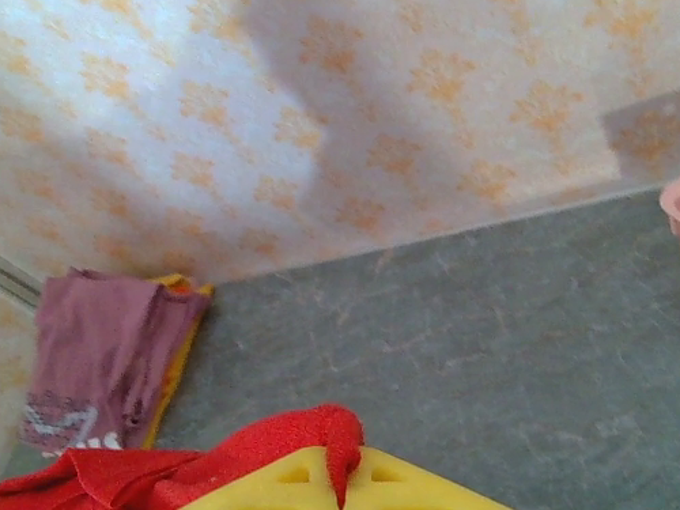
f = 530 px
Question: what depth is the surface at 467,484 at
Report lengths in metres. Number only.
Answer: 0.390

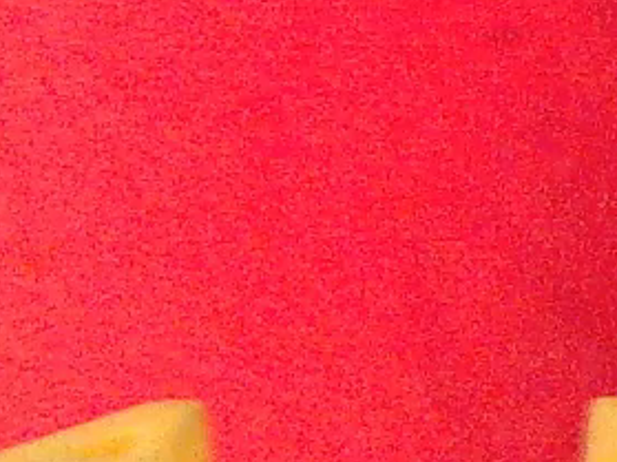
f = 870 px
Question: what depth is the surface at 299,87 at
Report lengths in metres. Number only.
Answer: 0.171

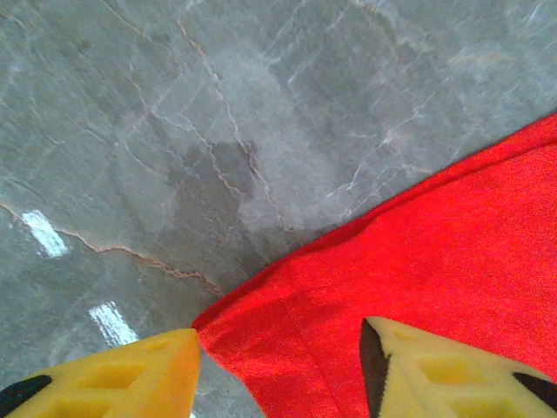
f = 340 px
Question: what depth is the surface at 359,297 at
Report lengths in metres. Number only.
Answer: 0.126

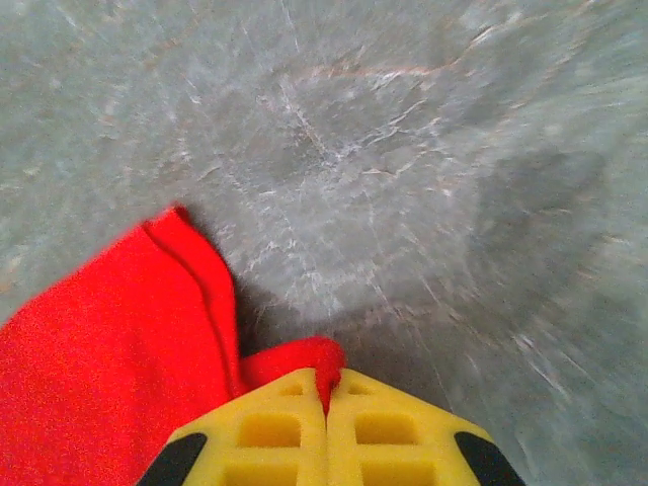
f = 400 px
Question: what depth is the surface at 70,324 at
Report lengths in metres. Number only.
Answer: 0.165

